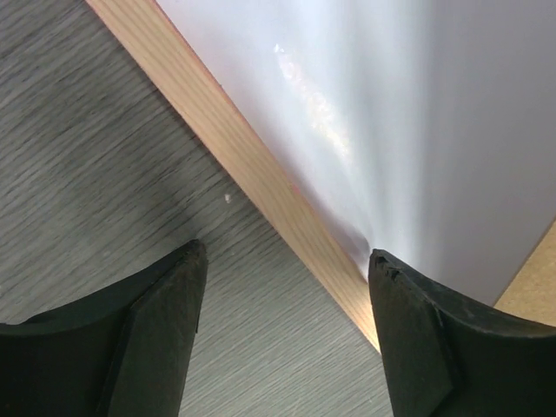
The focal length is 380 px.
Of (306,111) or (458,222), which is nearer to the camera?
(306,111)

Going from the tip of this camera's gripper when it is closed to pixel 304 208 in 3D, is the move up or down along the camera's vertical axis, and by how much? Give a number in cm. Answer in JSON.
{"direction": "up", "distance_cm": 1.9}

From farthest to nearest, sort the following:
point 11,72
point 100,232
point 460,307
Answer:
point 100,232, point 11,72, point 460,307

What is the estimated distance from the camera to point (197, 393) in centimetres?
17.7

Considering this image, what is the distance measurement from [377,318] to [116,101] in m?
0.114

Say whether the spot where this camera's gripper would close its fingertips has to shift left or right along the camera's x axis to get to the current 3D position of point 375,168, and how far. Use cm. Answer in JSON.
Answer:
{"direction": "right", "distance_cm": 3.5}

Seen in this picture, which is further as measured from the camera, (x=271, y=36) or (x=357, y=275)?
(x=357, y=275)

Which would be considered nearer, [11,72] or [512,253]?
[11,72]

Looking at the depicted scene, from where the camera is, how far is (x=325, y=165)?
141 mm

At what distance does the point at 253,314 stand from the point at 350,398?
0.259 feet

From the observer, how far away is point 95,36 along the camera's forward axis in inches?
4.64

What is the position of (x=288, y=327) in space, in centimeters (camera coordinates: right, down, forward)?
(0.5, 5.5, 17.2)

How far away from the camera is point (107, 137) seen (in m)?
0.129

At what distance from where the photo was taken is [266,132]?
0.132m

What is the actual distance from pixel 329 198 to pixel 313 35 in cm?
5.9

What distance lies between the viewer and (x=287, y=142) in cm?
13.5

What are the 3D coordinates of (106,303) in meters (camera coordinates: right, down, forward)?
(-0.039, 0.022, 0.088)

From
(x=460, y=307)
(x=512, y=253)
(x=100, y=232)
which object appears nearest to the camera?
(x=460, y=307)

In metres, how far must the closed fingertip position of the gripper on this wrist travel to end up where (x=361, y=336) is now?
0.066

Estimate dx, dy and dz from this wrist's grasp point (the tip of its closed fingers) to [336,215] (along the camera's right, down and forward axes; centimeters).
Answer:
(2.1, -1.6, 0.1)

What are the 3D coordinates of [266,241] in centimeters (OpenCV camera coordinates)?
(-0.4, 1.3, 15.3)

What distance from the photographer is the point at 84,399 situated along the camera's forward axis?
0.218 ft

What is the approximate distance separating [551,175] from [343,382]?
0.139 metres

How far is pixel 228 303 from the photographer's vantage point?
0.162 metres

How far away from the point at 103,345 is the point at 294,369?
12.9cm

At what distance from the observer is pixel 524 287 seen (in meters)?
0.176

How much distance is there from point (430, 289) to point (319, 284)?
0.242ft
